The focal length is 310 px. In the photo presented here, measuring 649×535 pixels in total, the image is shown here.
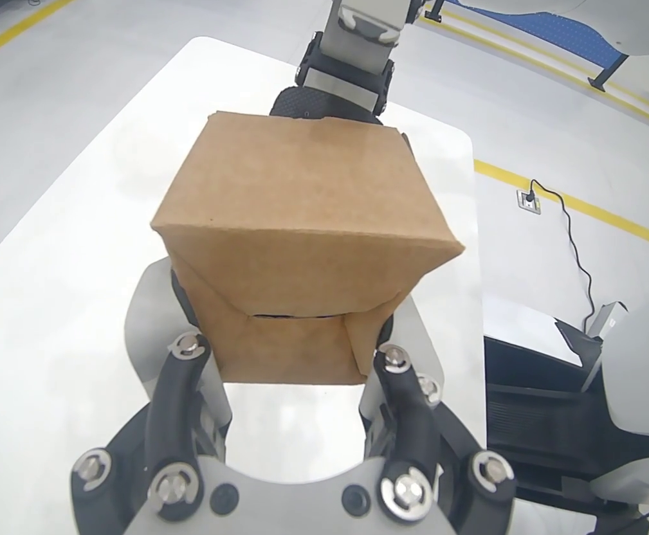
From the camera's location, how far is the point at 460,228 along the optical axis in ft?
1.690

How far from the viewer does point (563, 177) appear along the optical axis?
70.75 inches

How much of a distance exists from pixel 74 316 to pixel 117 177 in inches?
7.82

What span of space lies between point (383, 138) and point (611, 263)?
1.958m

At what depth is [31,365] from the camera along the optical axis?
0.250 m

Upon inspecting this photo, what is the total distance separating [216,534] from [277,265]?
58 mm

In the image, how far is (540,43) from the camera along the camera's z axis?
254.7cm

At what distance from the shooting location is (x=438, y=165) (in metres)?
0.583

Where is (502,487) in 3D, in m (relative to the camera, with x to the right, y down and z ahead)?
(0.041, 0.050, 0.069)

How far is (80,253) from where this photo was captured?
32.0 cm

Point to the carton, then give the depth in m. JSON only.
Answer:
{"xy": [298, 208], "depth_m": 0.080}

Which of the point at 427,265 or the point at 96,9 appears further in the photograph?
the point at 96,9

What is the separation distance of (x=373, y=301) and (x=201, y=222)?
0.057 metres

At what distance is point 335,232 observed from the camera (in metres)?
0.075

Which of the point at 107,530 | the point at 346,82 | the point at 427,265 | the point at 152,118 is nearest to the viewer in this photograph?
the point at 107,530

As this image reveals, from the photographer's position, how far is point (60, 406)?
24.2 centimetres

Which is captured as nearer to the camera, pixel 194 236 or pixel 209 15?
pixel 194 236

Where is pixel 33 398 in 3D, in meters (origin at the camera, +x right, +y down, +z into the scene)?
(-0.263, 0.118, 0.238)
